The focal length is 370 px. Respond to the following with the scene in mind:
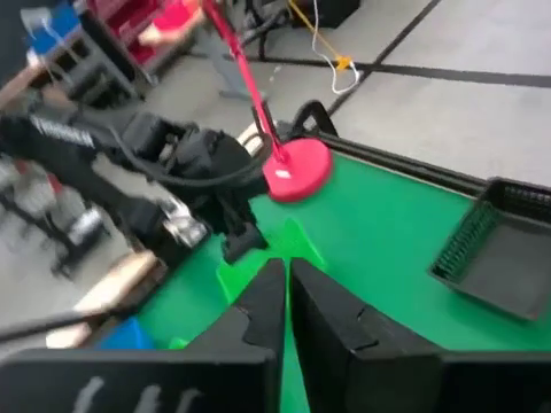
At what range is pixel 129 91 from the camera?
4071mm

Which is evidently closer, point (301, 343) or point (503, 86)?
point (301, 343)

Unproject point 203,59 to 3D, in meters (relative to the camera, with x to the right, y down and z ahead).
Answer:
(-0.773, -1.573, 3.894)

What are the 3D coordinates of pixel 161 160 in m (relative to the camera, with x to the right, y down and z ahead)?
(-0.143, -0.058, 0.452)

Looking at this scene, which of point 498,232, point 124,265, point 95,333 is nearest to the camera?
point 498,232

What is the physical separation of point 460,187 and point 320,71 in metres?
2.202

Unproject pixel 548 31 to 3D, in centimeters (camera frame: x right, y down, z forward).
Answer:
(128.8, -83.2, 184.0)

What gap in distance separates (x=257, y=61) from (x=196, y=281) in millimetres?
2814

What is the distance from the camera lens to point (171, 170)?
1.447 ft

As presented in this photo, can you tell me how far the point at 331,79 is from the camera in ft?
7.976

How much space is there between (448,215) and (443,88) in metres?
1.646

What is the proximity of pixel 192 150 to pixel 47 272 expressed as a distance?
286.6cm

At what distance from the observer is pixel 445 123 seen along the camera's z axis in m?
1.789

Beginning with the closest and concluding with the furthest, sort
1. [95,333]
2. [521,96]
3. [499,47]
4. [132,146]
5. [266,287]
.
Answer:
[266,287], [132,146], [95,333], [521,96], [499,47]

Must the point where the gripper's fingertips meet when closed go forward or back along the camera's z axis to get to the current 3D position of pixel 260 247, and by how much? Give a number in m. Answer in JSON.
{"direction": "forward", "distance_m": 0.368}

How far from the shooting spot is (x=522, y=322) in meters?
0.418

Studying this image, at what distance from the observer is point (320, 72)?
8.380 ft

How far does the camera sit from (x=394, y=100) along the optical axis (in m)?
2.065

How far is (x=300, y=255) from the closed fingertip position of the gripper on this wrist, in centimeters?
48.6

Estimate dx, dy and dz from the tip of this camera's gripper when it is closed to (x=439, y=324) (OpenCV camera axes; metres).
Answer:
(0.193, 0.123, 0.348)

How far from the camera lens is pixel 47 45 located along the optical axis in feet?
11.278

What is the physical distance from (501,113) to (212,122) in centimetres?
193.9

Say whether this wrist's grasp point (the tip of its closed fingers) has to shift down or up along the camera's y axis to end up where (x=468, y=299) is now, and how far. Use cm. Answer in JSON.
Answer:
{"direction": "down", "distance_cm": 9.3}

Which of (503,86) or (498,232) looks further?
(503,86)

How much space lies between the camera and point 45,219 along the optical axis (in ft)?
8.206

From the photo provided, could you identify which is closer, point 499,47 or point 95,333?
point 95,333

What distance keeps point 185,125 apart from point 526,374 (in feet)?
1.564
